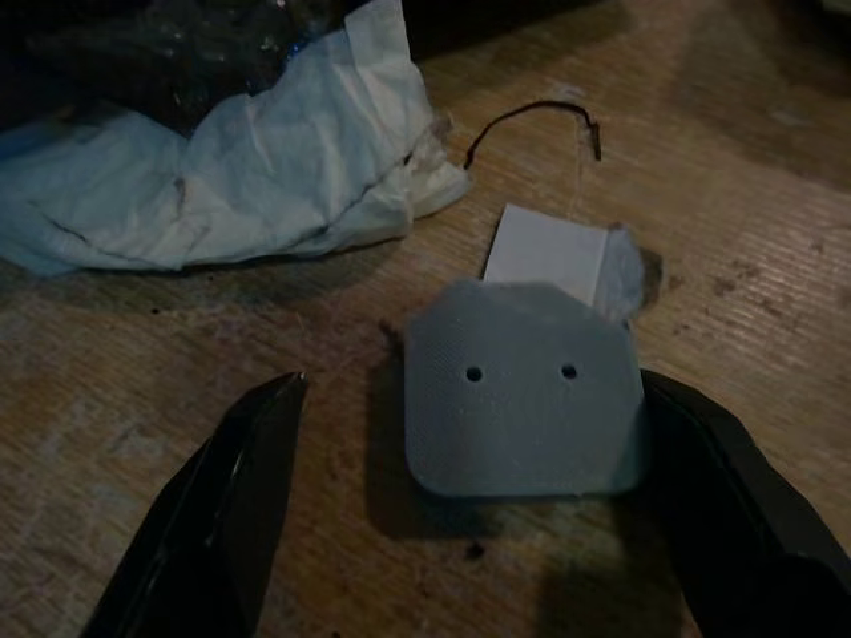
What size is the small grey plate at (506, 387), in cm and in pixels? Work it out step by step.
True size ≈ 4.2 cm
Edge pixels: (406, 390), (640, 385)
Apparent size = √((640 - 406)² + (390 - 385)²) = 234 px
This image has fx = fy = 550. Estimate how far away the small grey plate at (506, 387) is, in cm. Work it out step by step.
Depth = focal length × true size / apparent size = 550 × 4.2 / 234 = 9.9 cm
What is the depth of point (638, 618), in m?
0.093
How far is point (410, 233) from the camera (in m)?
0.138
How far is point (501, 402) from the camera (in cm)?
9.5
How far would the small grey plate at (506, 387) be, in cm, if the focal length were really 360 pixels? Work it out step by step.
Depth = focal length × true size / apparent size = 360 × 4.2 / 234 = 6.5 cm
